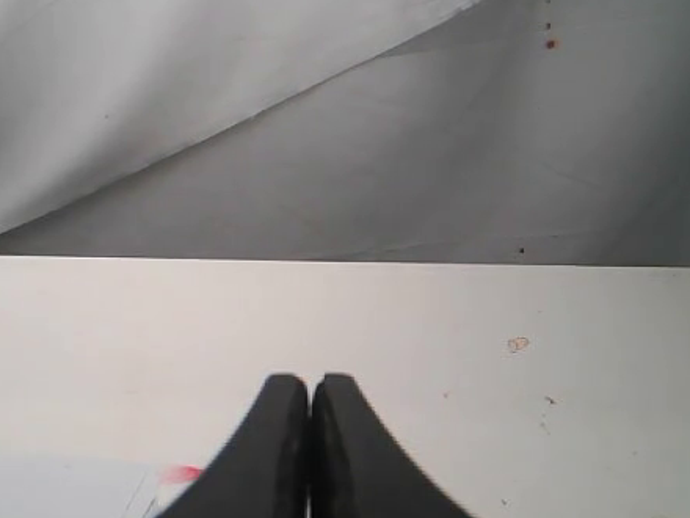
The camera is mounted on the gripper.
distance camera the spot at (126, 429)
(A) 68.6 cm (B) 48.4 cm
B
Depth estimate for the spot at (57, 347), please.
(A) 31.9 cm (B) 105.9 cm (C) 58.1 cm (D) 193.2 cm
C
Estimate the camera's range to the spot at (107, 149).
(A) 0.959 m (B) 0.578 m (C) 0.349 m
A
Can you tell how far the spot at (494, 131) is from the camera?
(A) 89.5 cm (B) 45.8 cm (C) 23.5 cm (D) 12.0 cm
A
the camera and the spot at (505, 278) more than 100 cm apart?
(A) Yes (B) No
B
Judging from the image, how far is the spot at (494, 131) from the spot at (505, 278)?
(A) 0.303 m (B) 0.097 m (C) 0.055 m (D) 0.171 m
A
